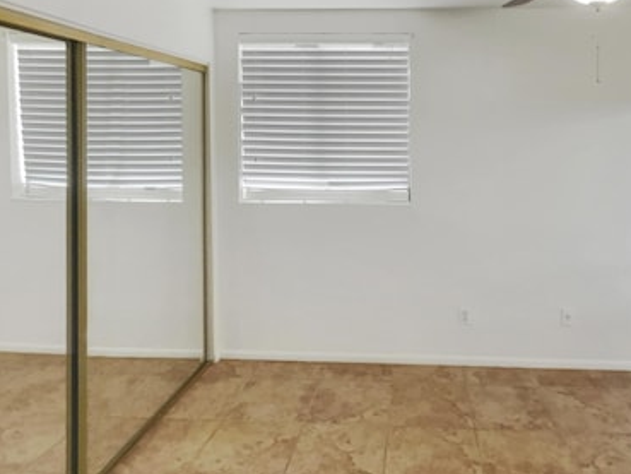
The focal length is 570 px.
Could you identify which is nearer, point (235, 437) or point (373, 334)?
point (235, 437)

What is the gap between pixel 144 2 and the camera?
126 inches

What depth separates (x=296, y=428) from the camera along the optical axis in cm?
318

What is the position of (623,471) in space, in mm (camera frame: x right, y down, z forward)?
(1481, 1131, 2494)

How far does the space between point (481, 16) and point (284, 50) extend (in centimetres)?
137

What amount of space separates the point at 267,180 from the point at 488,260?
1.67m

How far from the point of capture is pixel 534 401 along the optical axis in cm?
334

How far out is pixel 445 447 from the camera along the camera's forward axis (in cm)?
286

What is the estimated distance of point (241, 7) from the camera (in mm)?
4040

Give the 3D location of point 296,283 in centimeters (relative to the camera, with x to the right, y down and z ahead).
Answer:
(-12, 34, 418)

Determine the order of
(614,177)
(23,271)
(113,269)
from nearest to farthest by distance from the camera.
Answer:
(23,271), (113,269), (614,177)

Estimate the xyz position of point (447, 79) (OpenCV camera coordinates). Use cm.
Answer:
(92, -108, 387)

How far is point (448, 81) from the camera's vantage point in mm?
3863

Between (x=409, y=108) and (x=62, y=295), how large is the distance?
8.02 feet

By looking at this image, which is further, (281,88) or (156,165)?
(281,88)

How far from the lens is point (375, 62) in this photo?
13.0 ft

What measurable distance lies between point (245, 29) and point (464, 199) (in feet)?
6.28

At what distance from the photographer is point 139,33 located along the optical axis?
10.3ft

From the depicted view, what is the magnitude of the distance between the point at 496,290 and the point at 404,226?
798 millimetres

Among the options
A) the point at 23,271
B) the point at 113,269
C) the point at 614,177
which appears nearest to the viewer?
the point at 23,271

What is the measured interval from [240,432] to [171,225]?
1324 millimetres

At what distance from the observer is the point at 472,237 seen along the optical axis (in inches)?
153
